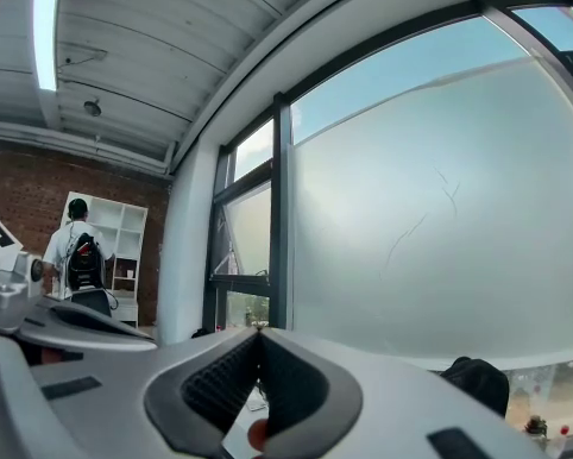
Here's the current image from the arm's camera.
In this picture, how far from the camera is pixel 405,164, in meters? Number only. 0.70
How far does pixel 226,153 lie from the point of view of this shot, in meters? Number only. 1.89
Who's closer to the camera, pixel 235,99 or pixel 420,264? pixel 420,264
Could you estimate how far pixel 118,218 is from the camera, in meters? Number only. 1.59
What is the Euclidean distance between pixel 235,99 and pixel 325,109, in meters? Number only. 0.78
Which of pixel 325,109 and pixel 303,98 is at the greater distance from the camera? pixel 303,98
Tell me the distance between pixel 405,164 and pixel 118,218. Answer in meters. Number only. 2.63
